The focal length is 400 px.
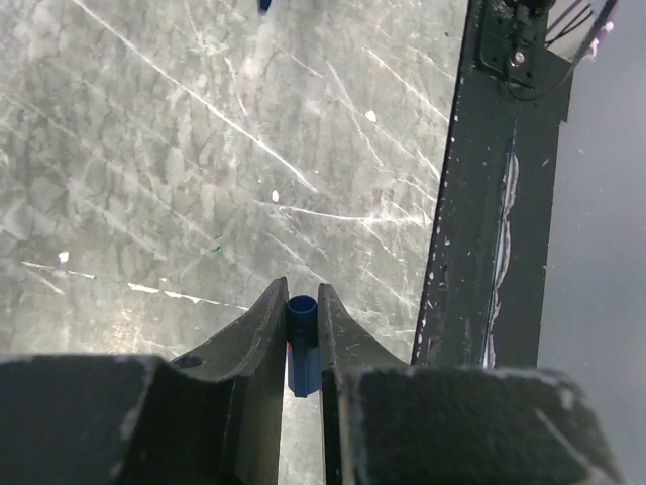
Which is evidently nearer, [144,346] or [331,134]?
[144,346]

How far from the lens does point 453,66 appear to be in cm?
35.4

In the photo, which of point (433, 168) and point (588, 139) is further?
point (588, 139)

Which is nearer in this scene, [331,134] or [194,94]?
[194,94]

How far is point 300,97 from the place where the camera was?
0.306 m

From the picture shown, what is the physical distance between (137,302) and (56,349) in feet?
0.174

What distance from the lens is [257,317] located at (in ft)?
0.350

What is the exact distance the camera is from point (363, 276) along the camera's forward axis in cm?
30.6

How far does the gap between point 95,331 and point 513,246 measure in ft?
1.090

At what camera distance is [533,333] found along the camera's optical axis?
34.4 centimetres

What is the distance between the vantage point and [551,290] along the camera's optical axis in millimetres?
356

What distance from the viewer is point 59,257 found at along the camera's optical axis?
245 millimetres

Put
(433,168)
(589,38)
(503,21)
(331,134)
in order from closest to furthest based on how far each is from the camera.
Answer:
(331,134) < (433,168) < (503,21) < (589,38)

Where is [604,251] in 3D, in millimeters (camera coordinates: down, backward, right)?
(6, -381, 276)

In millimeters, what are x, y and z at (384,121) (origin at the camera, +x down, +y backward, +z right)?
(-102, -326, 52)

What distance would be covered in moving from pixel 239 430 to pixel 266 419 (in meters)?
0.033

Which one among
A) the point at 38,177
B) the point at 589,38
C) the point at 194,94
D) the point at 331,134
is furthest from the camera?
the point at 589,38

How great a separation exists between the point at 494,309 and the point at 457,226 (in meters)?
0.077

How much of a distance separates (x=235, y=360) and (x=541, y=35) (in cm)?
44.2

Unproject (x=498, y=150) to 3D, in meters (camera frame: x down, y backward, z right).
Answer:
(-0.086, -0.356, 0.160)

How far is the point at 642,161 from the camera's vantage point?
413 mm

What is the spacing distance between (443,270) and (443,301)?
26 millimetres

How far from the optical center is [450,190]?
1.105 feet
